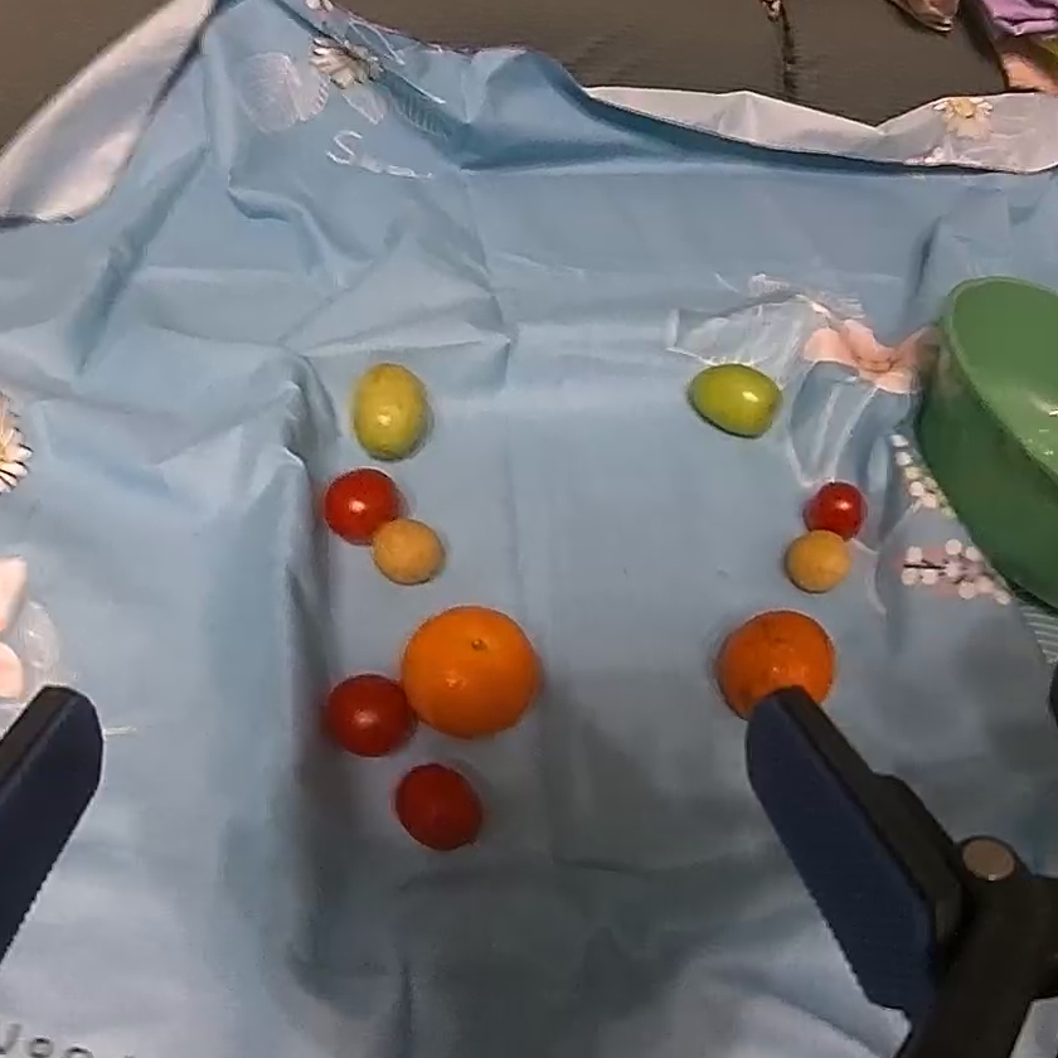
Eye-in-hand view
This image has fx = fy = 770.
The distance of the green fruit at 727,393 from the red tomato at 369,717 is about 23.3 cm.
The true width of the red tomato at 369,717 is 2.9 cm.
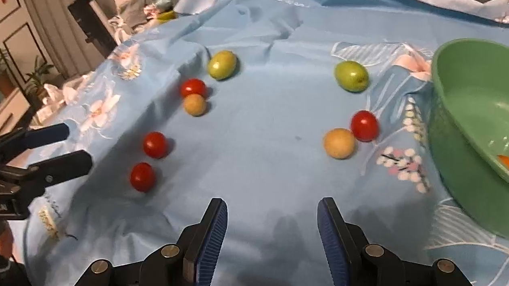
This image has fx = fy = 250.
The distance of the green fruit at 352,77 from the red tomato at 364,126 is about 7.5 cm.
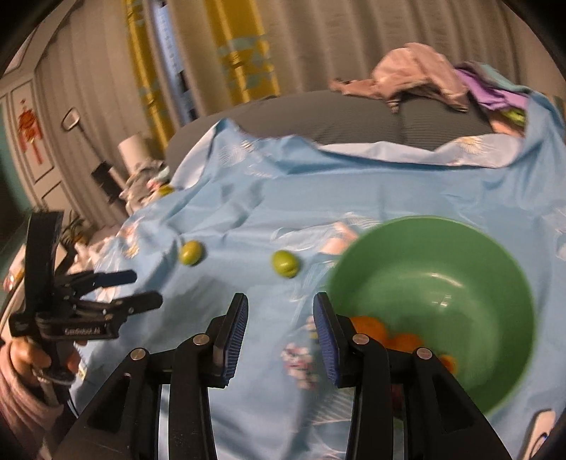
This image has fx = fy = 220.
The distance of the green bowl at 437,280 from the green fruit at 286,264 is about 19.1 cm.
